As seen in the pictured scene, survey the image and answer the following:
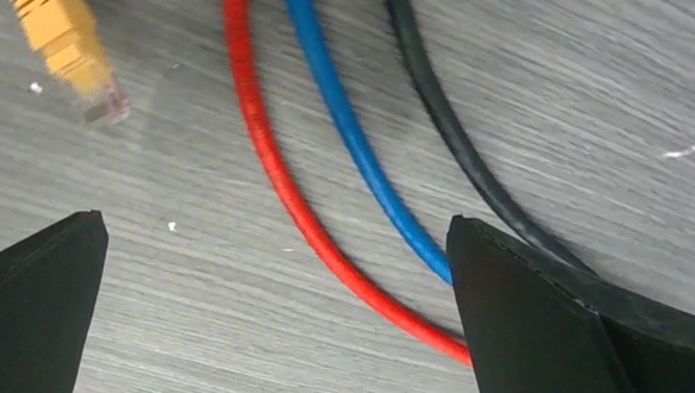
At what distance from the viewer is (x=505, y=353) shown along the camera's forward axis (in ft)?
0.39

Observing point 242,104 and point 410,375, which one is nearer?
point 242,104

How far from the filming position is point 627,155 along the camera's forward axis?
0.19m

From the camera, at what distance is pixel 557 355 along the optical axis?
0.10m

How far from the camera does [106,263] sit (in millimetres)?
184

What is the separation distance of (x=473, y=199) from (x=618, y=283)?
0.220 feet

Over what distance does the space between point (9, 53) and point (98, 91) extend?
0.04 m

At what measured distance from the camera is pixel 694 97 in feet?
0.58

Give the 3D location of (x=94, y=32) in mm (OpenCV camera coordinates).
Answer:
(-58, -37, 130)

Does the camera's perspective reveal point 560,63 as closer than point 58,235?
No

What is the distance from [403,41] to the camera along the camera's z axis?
0.15 m

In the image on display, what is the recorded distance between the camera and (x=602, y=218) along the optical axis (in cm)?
20.0

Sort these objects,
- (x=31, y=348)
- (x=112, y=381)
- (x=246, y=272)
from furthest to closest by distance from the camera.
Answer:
1. (x=112, y=381)
2. (x=246, y=272)
3. (x=31, y=348)

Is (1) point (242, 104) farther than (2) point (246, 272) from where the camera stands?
No

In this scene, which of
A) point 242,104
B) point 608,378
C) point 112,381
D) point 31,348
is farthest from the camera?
point 112,381

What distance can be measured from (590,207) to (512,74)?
0.184 feet

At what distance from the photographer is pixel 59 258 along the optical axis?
11.6cm

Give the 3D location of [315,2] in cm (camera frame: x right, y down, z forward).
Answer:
(-0.8, -4.8, 14.7)

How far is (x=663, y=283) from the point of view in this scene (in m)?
0.22

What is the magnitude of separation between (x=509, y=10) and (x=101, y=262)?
0.12m

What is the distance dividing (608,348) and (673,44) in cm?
11.7

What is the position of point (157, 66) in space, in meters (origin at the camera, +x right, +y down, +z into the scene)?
(-0.049, -0.034, 0.150)

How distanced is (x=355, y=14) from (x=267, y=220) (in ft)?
0.22
